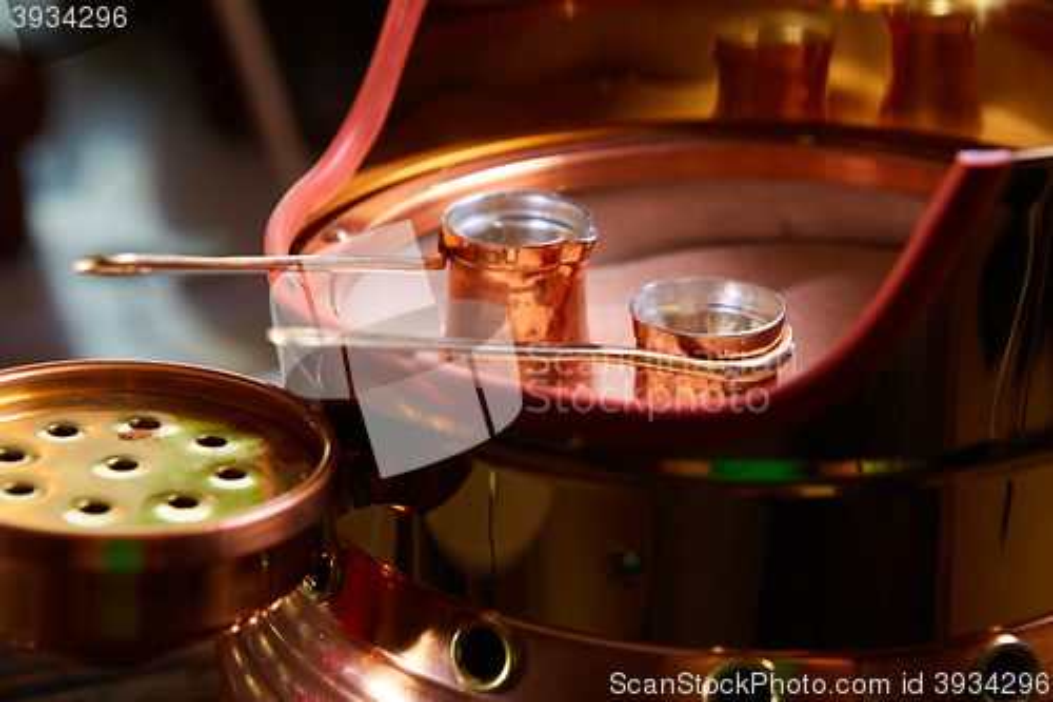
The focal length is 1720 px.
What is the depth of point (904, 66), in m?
1.024
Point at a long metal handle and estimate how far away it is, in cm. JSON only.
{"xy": [546, 353], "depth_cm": 69.9}
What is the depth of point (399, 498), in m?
0.714
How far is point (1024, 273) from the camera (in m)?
0.641
